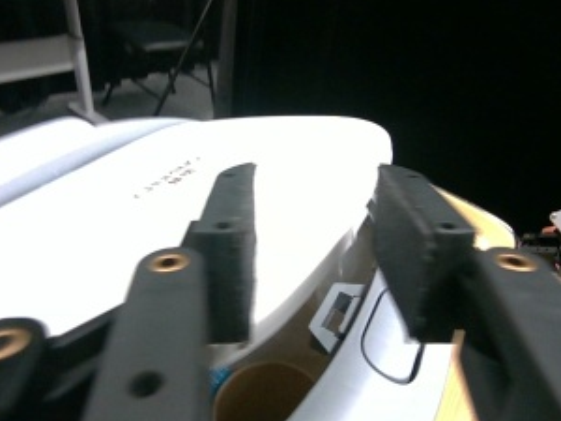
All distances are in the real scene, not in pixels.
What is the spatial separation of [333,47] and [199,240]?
4.420ft

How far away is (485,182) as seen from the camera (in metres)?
1.086

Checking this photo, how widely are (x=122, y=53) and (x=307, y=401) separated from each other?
2.337 meters

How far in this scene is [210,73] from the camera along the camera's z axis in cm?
210.4

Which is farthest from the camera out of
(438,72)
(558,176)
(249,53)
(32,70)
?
(32,70)

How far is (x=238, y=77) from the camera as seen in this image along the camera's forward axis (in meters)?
1.580

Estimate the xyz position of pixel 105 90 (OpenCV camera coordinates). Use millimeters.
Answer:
(-931, -639, 2176)

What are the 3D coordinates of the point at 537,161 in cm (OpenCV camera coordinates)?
(63.0, -11.9, 97.7)

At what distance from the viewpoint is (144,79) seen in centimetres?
227.1

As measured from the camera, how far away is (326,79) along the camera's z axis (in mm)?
1366

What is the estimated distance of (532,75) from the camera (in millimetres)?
933

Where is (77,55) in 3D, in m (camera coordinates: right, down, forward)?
(-0.910, -0.697, 1.831)

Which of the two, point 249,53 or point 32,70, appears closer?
point 249,53

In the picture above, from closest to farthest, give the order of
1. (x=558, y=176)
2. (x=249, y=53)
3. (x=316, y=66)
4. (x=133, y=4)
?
(x=558, y=176) → (x=316, y=66) → (x=249, y=53) → (x=133, y=4)

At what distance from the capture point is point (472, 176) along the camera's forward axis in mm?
1107

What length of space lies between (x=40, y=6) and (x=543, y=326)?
86.75 inches

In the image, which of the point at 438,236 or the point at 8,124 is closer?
the point at 438,236

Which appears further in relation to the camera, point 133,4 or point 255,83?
point 133,4

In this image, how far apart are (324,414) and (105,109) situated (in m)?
2.233

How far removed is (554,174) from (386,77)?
525mm

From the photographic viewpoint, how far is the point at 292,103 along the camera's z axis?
1.516 metres

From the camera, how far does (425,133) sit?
1167mm

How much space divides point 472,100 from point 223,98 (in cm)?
99.3
